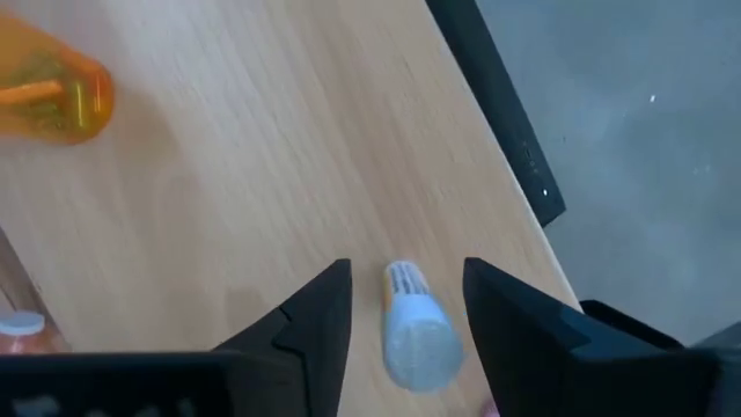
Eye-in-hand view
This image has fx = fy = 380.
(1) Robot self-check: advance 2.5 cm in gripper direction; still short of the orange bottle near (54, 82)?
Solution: Yes
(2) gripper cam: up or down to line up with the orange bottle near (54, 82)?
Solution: Up
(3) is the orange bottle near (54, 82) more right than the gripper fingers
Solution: No
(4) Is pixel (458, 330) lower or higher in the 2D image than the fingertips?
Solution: Lower
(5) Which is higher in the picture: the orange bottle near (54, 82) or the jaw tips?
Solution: The orange bottle near (54, 82)
